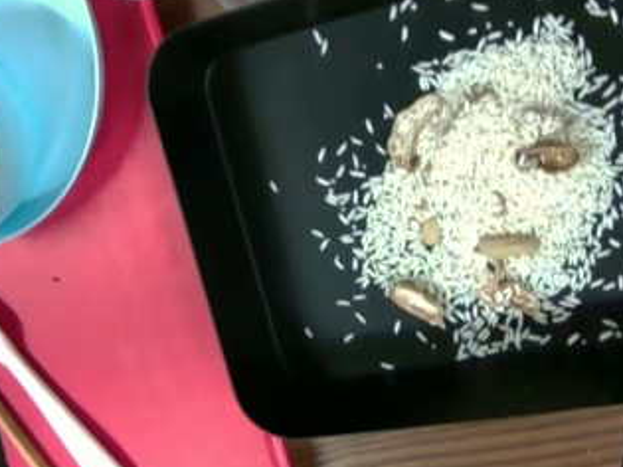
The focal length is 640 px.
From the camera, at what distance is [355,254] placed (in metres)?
0.30

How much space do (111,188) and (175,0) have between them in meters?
0.10

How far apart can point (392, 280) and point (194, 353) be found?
0.11 meters

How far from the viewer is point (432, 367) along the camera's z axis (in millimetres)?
308

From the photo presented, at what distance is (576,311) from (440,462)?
0.340 ft

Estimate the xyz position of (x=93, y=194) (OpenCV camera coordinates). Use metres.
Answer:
(-0.111, -0.020, 0.328)

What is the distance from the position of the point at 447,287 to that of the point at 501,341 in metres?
0.04

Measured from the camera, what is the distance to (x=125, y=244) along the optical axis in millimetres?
331

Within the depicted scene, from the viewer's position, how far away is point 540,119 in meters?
0.26

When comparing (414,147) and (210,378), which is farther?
(210,378)

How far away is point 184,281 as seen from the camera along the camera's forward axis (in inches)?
12.92

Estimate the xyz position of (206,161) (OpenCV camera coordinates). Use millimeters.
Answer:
(-48, -33, 295)

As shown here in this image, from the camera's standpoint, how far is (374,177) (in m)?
0.29

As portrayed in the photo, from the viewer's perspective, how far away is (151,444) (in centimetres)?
35.8

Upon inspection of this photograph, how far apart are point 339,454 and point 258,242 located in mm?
120

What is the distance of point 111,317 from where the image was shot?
0.34 metres

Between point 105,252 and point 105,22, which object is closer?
point 105,22

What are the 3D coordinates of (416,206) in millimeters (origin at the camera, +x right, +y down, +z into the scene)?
(47, -12, 288)

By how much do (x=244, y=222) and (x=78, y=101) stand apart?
99mm

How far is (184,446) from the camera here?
1.160ft

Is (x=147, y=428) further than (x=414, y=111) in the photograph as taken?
Yes

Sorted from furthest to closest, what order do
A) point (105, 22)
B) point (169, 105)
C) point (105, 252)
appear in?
point (105, 252) → point (105, 22) → point (169, 105)

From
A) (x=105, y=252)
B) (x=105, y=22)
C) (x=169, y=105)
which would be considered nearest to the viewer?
(x=169, y=105)
